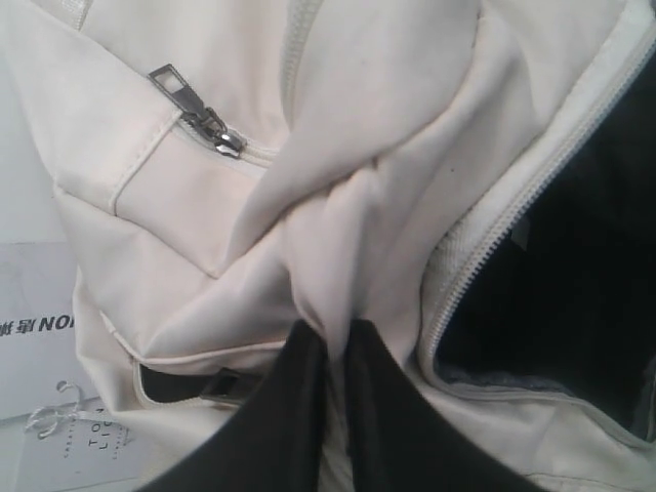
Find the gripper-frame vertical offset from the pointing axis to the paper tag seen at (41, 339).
4.8 cm down
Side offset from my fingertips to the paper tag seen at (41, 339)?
12.0 cm to the left
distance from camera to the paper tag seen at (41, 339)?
Approx. 21.2 cm
